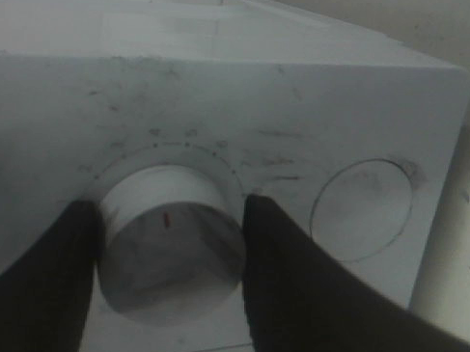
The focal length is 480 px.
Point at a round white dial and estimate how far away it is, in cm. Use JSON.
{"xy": [170, 246], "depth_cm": 11.2}
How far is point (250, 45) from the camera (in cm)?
14.3
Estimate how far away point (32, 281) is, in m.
0.08
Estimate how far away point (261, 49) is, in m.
0.14
